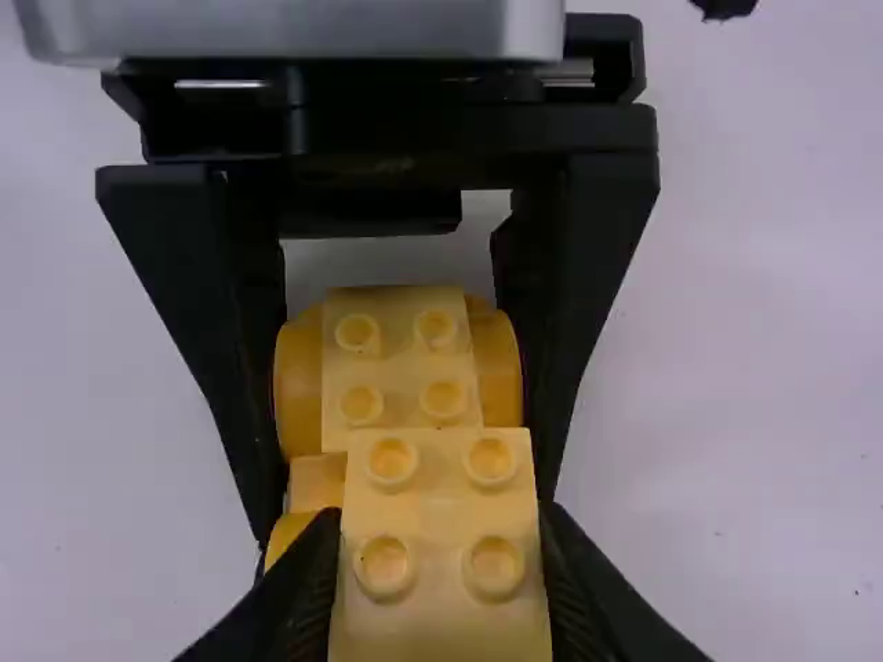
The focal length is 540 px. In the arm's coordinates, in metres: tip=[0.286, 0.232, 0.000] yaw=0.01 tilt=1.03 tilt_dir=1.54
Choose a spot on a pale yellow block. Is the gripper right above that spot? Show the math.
Pale yellow block: at (318, 476)
Going straight down, the gripper lands at: (447, 535)
Gap right in the picture ≈ -0.026 m
Gap up in the picture ≈ 0.013 m
Picture right, in the arm's axes = (cos(yaw), sin(yaw)) = (cos(0.01), sin(0.01)) = (1.000, 0.010)
Picture up, in the arm's axes = (-sin(yaw), cos(yaw)) = (-0.010, 1.000)
Move = gap right * picture right + gap up * picture up = -0.026 * (1.000, 0.010) + 0.013 * (-0.010, 1.000) = (-0.026, 0.013) m
New position = tip + move = (0.286, 0.232) + (-0.026, 0.013) = (0.260, 0.245) m
Length of the move = sqrt((-0.026)^2 + 0.013^2) = 0.029 m
Lined up (within 0.02 m)? 0.029 >= 0.02, so no
